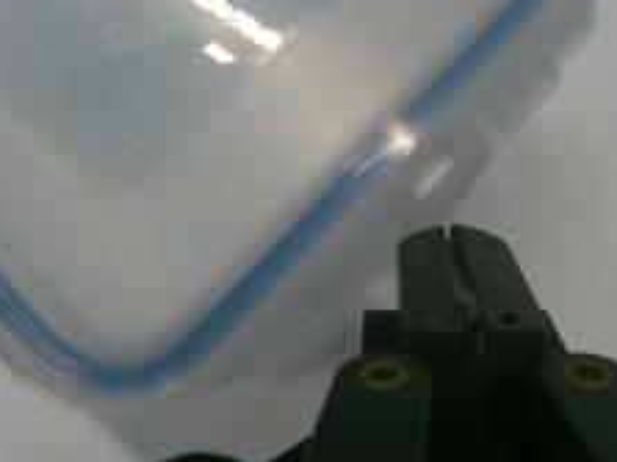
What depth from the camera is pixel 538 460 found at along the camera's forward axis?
7.2cm

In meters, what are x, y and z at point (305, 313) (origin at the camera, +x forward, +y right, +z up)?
(0.162, 0.000, -0.022)

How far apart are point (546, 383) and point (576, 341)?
3.22 inches

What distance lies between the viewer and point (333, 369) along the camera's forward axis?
148 mm

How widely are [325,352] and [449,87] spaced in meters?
0.08

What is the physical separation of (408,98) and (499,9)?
38 millimetres

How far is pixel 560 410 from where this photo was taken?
6.4 cm

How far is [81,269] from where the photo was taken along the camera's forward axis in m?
0.17

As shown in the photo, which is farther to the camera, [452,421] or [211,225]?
[211,225]

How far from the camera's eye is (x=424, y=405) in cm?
6.7

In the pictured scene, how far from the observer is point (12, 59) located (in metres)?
0.19

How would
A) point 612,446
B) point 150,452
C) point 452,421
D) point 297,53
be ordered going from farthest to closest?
point 297,53, point 150,452, point 452,421, point 612,446

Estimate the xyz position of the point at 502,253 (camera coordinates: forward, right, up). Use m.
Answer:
(0.103, 0.034, -0.004)

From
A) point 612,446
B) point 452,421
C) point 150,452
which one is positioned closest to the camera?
point 612,446

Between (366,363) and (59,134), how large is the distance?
0.14m

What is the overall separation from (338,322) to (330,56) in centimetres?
7.5

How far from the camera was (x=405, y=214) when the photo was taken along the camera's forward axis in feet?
0.53

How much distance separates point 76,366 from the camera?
0.538 feet

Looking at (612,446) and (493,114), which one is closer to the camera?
(612,446)

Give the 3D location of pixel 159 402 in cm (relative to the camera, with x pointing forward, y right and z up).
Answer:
(15.5, -3.7, -4.3)

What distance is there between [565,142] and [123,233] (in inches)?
4.80

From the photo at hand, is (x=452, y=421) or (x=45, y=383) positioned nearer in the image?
(x=452, y=421)

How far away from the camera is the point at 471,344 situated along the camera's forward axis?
79 mm
